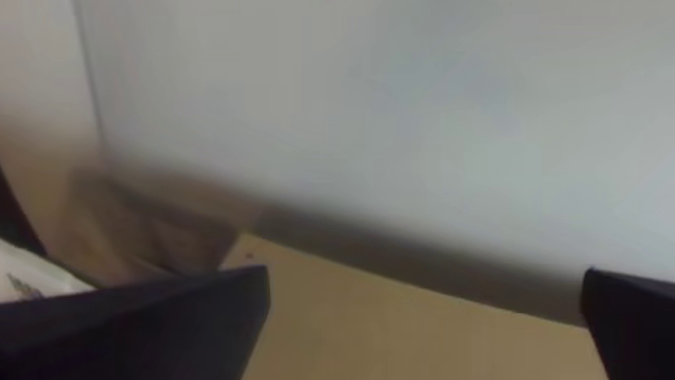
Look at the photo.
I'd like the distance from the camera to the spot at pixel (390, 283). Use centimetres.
56

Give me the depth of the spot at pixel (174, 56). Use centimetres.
64

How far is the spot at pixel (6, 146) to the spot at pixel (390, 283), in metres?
1.02

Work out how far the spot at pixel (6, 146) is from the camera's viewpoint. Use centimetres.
110

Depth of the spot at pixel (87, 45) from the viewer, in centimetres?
71

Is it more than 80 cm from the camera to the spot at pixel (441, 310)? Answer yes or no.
No.

